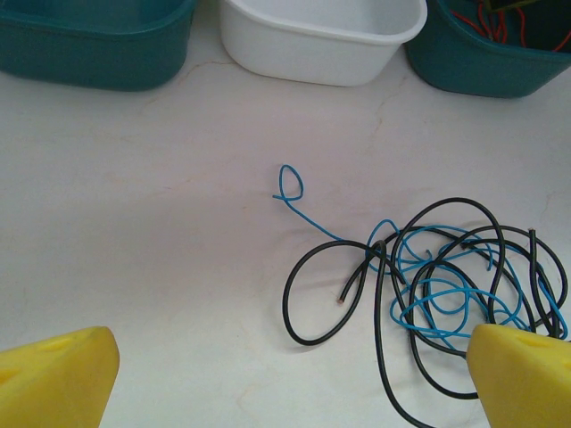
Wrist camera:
side-to-side offset of the dark teal plastic tray located at (126, 45) from fingertips
Report lengths in meters. Use signs: + is left.
0.097
From the tips of the fingers, how far forward along the approach axis is the dark teal plastic tray located at (126, 45)? Report lengths in meters.
0.159
